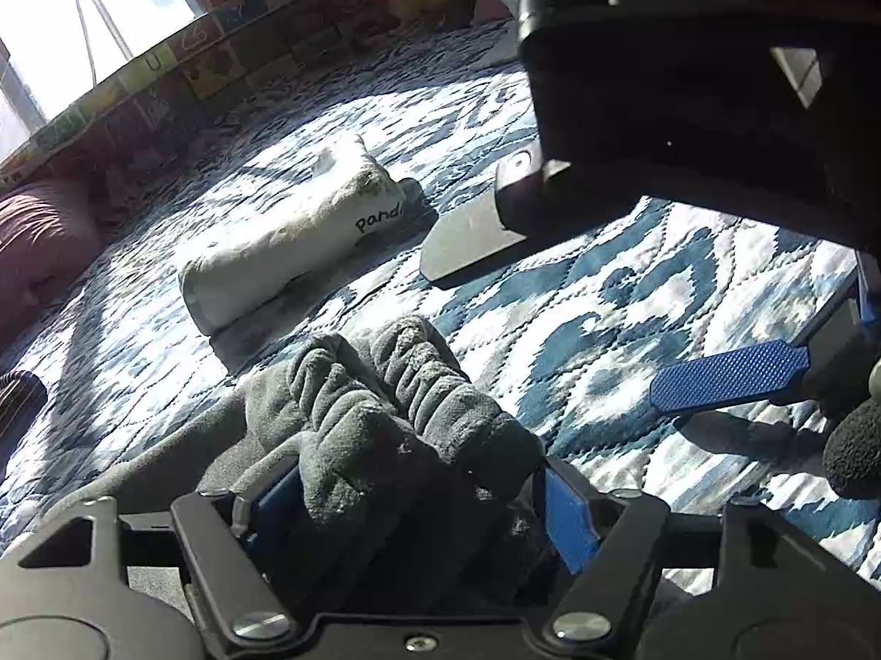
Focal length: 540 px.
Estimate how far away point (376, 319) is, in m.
0.33
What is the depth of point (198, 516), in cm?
8.9
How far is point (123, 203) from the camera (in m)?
1.51
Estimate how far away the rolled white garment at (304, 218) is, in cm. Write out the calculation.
Physical size ≈ 19.0 cm
Edge pixels: (182, 298), (383, 168)
Apparent size = √((383 - 182)² + (298 - 168)²) = 239 px
Depth = focal length × physical size / apparent size = 540 × 19.0 / 239 = 42.9 cm
